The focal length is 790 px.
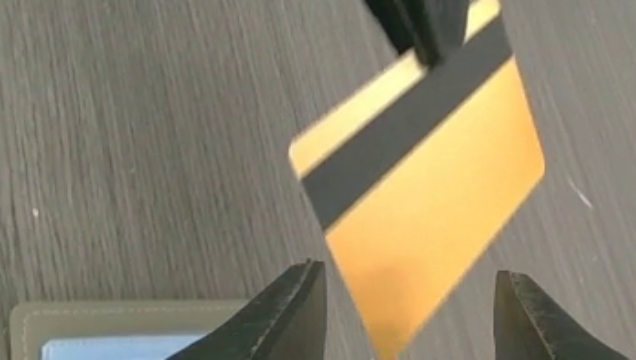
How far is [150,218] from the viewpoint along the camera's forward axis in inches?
11.33

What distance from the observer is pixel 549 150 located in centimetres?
46.8

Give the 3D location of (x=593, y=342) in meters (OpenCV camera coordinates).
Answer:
(0.036, 0.021, 0.100)

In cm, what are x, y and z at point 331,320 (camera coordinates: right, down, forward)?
(0.6, 5.6, 31.8)

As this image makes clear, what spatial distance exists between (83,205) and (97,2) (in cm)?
8.4

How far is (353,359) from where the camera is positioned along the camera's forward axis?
0.317 m

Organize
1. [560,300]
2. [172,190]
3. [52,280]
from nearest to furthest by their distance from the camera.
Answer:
1. [52,280]
2. [172,190]
3. [560,300]

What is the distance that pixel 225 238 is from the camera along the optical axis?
0.303 meters

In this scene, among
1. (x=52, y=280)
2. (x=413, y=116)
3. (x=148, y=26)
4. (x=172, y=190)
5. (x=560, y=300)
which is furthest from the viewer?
(x=560, y=300)

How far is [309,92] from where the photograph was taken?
362mm

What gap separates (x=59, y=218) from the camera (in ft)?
0.879

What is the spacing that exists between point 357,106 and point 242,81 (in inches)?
7.26

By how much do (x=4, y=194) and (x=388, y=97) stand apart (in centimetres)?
14.7

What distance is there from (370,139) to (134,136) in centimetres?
15.3

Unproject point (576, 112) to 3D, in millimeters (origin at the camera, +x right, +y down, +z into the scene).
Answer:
(172, -45, 509)

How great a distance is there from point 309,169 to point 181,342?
135mm

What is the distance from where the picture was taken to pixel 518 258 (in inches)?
16.06

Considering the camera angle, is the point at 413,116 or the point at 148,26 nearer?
the point at 413,116

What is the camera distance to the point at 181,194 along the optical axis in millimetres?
300

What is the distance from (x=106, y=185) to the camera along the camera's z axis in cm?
28.3

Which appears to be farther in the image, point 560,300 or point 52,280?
point 560,300

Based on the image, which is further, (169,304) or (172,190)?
(172,190)

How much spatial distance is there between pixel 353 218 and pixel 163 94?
0.561 ft
